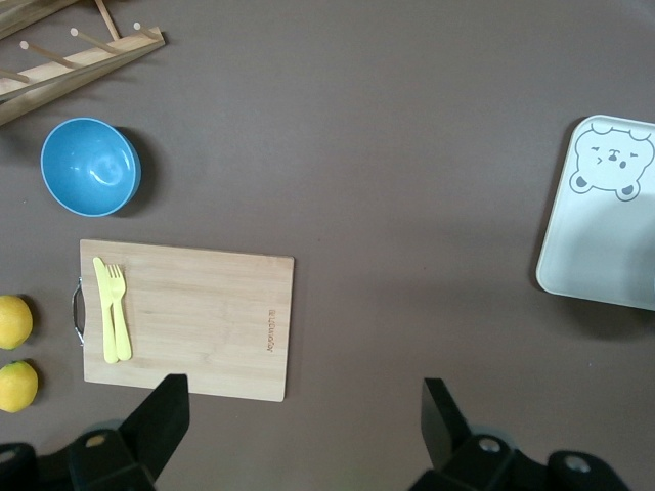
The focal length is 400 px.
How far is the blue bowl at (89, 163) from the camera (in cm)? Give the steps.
Real span: about 13.1 cm
Edges: (56, 199), (121, 134)
Span in pixels = sqrt((121 - 56)^2 + (199 - 134)^2) = 92 px
Depth = focal length * real span / span in pixels = 400 * 13.1 / 92 = 57.0 cm
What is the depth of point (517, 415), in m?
0.646
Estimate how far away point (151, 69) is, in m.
0.571
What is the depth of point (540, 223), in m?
0.595
